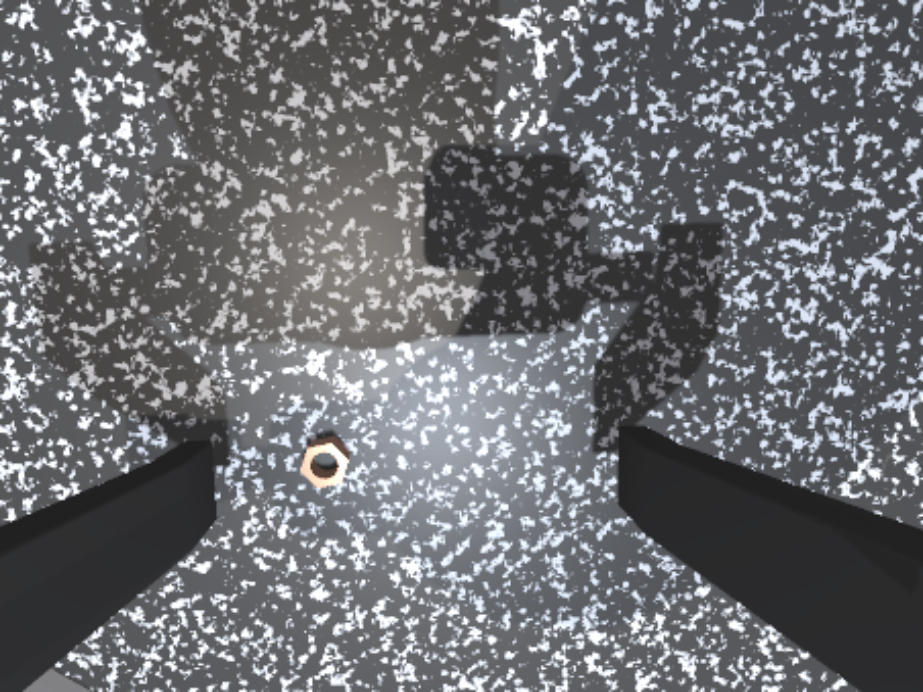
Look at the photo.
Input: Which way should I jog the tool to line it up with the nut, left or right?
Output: left
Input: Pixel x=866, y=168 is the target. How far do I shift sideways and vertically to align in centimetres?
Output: right: 13.4 centimetres, up: 8.5 centimetres
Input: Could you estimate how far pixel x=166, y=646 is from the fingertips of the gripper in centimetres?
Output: 10.8 centimetres
